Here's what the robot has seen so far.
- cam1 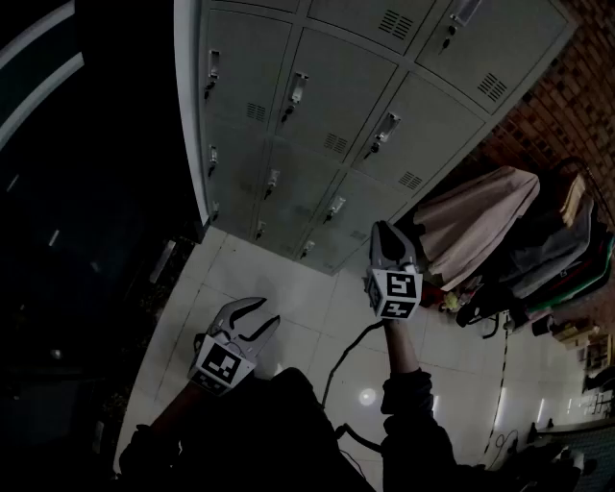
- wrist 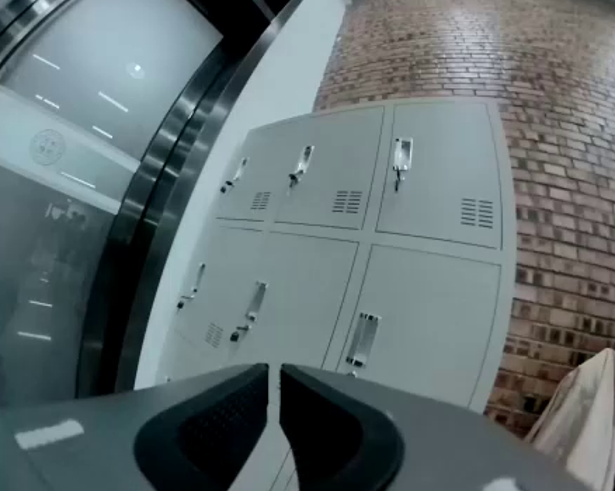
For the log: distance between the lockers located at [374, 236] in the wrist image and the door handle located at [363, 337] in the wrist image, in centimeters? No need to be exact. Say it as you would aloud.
Twenty-two centimetres.
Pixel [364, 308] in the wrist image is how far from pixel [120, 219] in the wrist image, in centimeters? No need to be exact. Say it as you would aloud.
Ninety-one centimetres.
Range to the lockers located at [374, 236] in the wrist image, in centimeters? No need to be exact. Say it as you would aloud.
Forty-seven centimetres.
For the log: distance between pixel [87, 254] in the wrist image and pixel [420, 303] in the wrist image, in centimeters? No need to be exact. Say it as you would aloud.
One hundred five centimetres.
